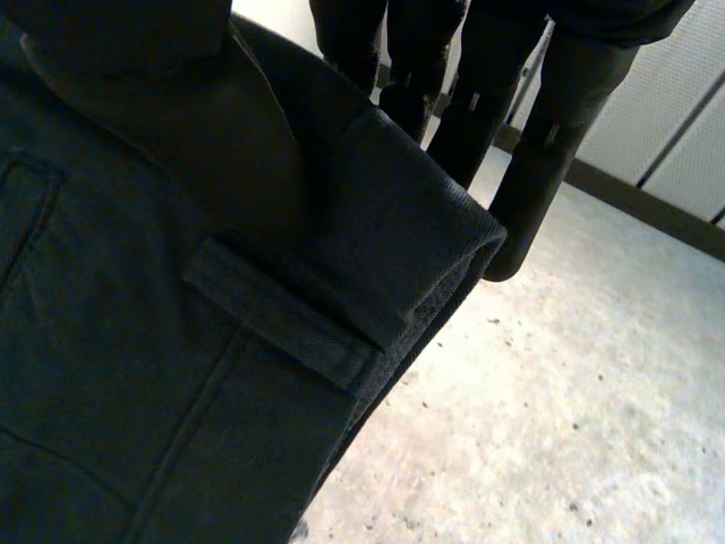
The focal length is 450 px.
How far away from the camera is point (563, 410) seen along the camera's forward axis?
699 millimetres

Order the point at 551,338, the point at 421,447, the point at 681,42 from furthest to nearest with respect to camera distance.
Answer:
the point at 681,42 > the point at 551,338 > the point at 421,447

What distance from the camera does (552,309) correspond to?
0.87m

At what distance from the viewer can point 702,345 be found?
2.939 ft

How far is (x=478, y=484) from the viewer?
579mm

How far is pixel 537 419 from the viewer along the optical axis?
2.214 feet

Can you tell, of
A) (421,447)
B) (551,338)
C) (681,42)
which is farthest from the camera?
(681,42)

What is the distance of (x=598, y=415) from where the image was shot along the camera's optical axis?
0.71 metres

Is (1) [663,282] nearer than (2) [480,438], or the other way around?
(2) [480,438]

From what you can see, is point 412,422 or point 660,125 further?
point 660,125

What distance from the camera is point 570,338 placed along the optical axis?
0.82 metres

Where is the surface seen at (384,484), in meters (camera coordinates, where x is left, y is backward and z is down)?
(-0.032, -0.549, 0.267)

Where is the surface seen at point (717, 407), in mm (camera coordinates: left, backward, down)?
(-632, -778, 245)

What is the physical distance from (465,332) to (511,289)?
0.18m

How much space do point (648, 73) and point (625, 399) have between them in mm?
823

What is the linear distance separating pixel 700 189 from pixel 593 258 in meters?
0.40

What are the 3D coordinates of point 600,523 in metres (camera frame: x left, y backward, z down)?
(-0.318, -0.580, 0.335)

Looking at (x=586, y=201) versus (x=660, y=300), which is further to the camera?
(x=586, y=201)

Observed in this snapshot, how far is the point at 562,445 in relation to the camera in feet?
2.14

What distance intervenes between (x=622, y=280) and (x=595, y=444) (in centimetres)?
47.1

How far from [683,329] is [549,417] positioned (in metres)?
0.46

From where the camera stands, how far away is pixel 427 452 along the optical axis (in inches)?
23.37

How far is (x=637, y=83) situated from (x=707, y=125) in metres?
0.19
